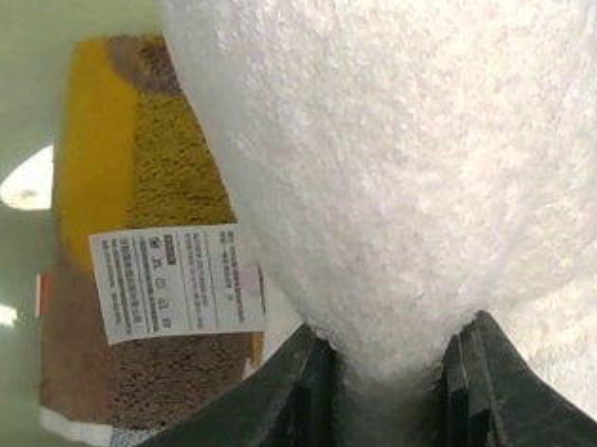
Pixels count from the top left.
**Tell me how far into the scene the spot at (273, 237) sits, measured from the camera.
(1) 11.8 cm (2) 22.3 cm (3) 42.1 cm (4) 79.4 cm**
(1) 11.8 cm

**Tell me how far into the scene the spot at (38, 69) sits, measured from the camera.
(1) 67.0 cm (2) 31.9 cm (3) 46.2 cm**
(2) 31.9 cm

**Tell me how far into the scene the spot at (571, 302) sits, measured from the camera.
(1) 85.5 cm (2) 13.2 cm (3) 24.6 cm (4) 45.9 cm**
(2) 13.2 cm

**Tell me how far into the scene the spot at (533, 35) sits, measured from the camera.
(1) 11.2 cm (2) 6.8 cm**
(1) 11.2 cm

